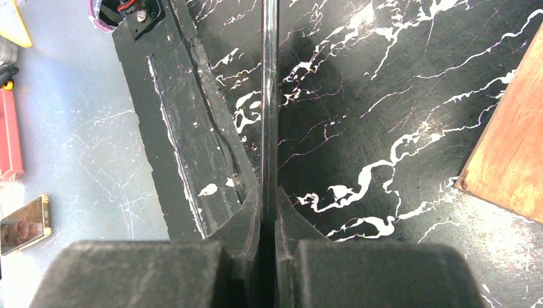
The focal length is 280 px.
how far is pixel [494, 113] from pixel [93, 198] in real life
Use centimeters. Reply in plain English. It's about 53.5cm.
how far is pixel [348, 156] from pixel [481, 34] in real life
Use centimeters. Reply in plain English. It's about 15.2cm.
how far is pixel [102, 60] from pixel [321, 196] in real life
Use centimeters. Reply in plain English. It's about 45.0cm.
